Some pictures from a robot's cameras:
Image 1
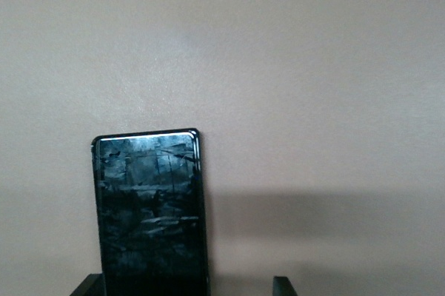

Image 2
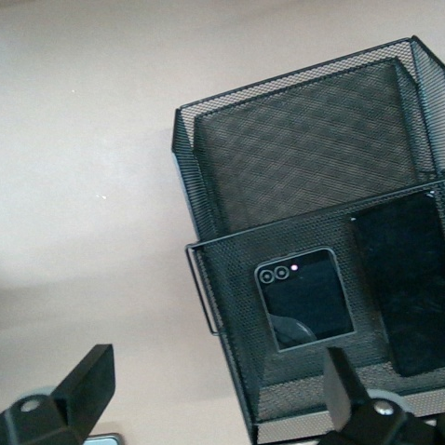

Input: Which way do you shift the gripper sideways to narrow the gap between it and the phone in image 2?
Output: right
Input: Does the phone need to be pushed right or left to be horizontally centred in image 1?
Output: right
